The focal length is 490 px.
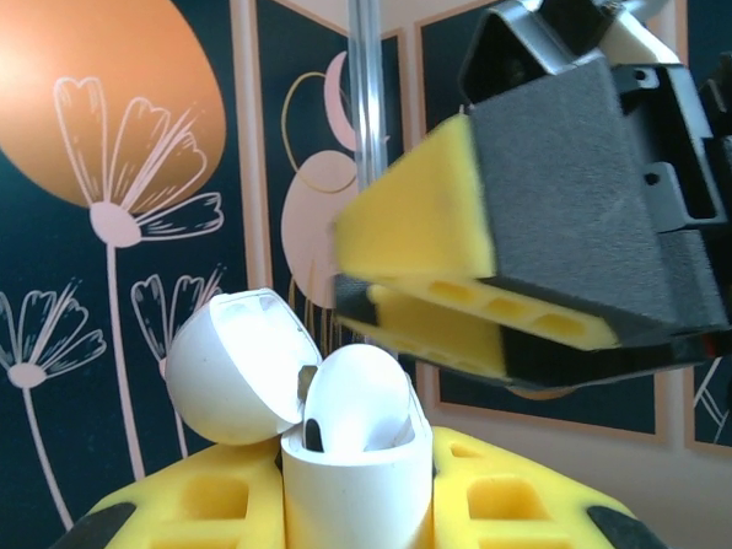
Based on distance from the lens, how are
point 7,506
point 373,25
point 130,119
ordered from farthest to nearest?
point 373,25
point 130,119
point 7,506

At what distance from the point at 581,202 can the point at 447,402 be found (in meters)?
0.751

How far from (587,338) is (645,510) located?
0.692 metres

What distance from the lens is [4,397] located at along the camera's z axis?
1.323 feet

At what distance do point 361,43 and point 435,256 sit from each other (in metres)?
0.814

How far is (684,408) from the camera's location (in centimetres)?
61.4

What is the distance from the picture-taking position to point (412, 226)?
0.100 meters

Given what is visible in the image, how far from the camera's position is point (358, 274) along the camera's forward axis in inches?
4.31

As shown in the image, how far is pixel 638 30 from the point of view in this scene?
14.8cm

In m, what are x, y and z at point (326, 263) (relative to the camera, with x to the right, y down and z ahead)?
(-0.062, -0.017, 0.757)

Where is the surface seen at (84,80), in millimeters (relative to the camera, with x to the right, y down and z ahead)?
(-273, -188, 459)

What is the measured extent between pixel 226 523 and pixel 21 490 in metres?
0.482

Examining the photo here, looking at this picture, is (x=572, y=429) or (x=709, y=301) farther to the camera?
(x=572, y=429)

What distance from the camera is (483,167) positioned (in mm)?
94

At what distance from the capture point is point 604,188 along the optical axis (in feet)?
0.306

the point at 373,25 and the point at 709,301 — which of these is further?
the point at 373,25

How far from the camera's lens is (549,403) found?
708 millimetres
